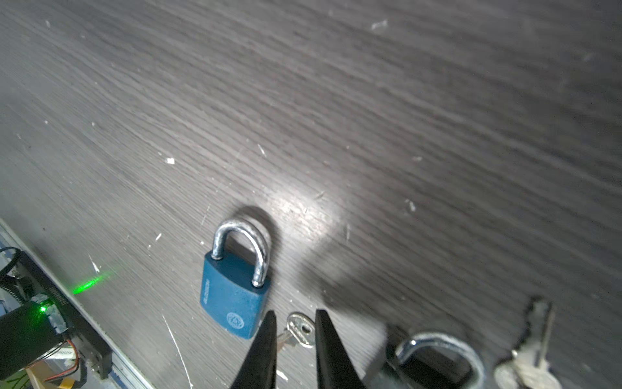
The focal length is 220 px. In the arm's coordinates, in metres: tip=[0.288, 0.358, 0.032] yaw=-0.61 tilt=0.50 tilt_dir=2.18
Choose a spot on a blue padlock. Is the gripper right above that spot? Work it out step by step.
Blue padlock: pixel (236, 285)
Spot straight below the gripper: (308, 298)
Gap right in the picture ≈ -0.031 m
Gap up in the picture ≈ 0.006 m
Picture right, in the arm's axes = (cos(yaw), sin(yaw)) = (cos(-0.61), sin(-0.61)) = (0.820, -0.573)
Picture up, in the arm's axes = (-sin(yaw), cos(yaw)) = (0.573, 0.820)
Move = gap right * picture right + gap up * picture up = -0.031 * (0.820, -0.573) + 0.006 * (0.573, 0.820) = (-0.022, 0.023) m
Target = tip + move = (0.288, 0.358) + (-0.022, 0.023) = (0.266, 0.381) m
Length of the move = sqrt((-0.022)^2 + 0.023^2) = 0.032 m
Lined up (within 0.02 m)? 0.032 >= 0.02, so no
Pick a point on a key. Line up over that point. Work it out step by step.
Key: pixel (299, 333)
Spot straight below the gripper: (308, 298)
Gap right in the picture ≈ -0.005 m
Gap up in the picture ≈ -0.024 m
Picture right, in the arm's axes = (cos(yaw), sin(yaw)) = (cos(-0.61), sin(-0.61)) = (0.820, -0.573)
Picture up, in the arm's axes = (-sin(yaw), cos(yaw)) = (0.573, 0.820)
Move = gap right * picture right + gap up * picture up = -0.005 * (0.820, -0.573) + (-0.024) * (0.573, 0.820) = (-0.018, -0.017) m
Target = tip + move = (0.288, 0.358) + (-0.018, -0.017) = (0.270, 0.341) m
Length of the move = sqrt((-0.018)^2 + (-0.017)^2) = 0.025 m
Lined up to begin with (within 0.02 m)? 0.025 >= 0.02, so no
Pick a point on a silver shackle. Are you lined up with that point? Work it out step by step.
Silver shackle: pixel (234, 224)
Spot straight below the gripper: (308, 298)
Gap right in the picture ≈ -0.034 m
Gap up in the picture ≈ 0.033 m
Picture right, in the arm's axes = (cos(yaw), sin(yaw)) = (cos(-0.61), sin(-0.61)) = (0.820, -0.573)
Picture up, in the arm's axes = (-sin(yaw), cos(yaw)) = (0.573, 0.820)
Move = gap right * picture right + gap up * picture up = -0.034 * (0.820, -0.573) + 0.033 * (0.573, 0.820) = (-0.009, 0.047) m
Target = tip + move = (0.288, 0.358) + (-0.009, 0.047) = (0.279, 0.405) m
Length of the move = sqrt((-0.009)^2 + 0.047^2) = 0.048 m
Lined up (within 0.02 m)? 0.048 >= 0.02, so no
